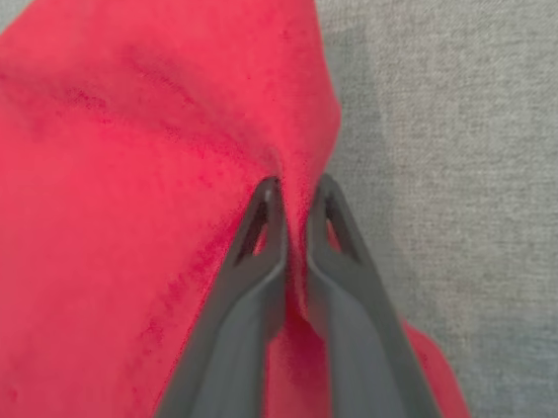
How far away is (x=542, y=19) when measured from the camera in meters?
0.140

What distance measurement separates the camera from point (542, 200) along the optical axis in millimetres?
135

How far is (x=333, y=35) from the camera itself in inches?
6.31

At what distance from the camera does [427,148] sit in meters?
0.146

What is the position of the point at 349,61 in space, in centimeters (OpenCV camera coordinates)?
(2.3, -4.8, 15.7)

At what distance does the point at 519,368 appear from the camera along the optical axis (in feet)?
0.438

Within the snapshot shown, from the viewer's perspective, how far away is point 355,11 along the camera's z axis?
16.0cm

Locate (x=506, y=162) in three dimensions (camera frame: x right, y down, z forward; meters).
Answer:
(0.063, -0.013, 0.139)

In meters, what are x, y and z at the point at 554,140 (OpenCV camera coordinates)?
(0.075, -0.019, 0.135)

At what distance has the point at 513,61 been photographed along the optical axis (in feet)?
0.463

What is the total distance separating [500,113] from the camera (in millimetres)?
141

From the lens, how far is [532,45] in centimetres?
14.0
